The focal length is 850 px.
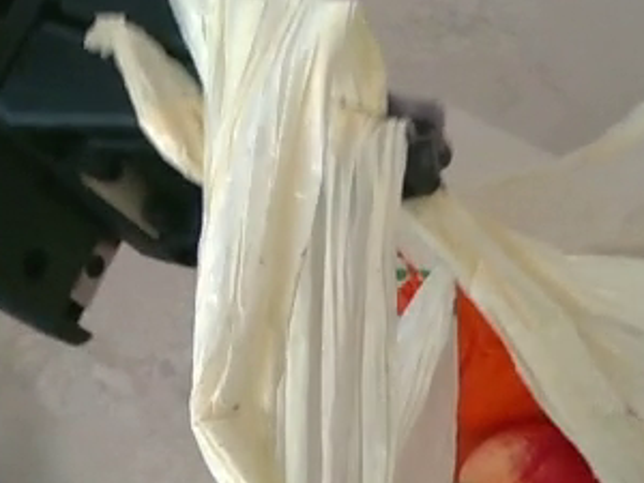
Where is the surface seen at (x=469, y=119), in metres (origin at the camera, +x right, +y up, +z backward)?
(0.091, 0.075, -0.537)

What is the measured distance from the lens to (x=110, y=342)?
0.579 meters

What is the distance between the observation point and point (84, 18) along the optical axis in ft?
0.549

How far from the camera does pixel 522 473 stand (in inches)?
13.71

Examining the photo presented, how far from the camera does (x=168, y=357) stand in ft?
1.789

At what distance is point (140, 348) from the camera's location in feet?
1.841

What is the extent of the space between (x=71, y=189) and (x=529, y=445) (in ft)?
0.796

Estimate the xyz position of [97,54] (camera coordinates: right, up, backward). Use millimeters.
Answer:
(-43, 35, -160)

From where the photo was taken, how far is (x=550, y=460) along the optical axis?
13.67 inches

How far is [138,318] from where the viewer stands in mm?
578

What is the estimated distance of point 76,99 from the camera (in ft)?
0.514

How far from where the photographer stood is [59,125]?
0.518ft

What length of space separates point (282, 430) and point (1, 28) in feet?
0.361

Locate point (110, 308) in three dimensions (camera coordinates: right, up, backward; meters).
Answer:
(-0.152, -0.048, -0.599)
